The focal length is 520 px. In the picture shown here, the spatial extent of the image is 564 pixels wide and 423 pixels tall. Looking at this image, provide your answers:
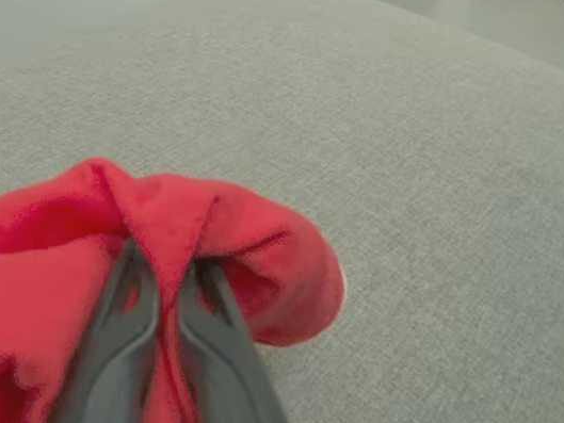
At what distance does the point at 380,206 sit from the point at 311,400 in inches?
4.81

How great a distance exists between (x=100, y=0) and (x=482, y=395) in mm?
725

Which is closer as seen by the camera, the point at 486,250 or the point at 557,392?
the point at 557,392

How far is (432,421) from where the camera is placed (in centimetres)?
20.0

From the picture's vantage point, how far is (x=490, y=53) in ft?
1.605

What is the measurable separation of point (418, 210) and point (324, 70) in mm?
147

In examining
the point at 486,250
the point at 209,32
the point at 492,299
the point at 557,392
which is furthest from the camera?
the point at 209,32

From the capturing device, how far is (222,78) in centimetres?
35.2

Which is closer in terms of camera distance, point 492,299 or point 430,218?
point 492,299

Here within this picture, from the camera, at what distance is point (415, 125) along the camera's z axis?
0.357 m

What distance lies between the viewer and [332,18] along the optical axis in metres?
0.484

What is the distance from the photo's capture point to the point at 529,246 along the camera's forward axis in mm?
293

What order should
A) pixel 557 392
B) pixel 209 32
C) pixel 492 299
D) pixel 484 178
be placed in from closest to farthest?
pixel 557 392, pixel 492 299, pixel 484 178, pixel 209 32

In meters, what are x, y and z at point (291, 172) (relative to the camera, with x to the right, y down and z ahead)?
(0.004, -0.021, 0.286)

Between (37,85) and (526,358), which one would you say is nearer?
(526,358)

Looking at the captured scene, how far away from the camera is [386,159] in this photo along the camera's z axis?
1.040ft

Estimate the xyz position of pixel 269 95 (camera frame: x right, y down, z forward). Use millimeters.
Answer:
(-9, -75, 345)

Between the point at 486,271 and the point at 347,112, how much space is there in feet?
0.435

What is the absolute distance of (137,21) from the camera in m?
0.417

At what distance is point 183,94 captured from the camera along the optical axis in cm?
32.5

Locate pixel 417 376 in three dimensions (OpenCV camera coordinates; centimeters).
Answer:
(4.9, 6.2, 21.2)

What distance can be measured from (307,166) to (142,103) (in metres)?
0.104

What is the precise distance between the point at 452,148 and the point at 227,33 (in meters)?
0.189
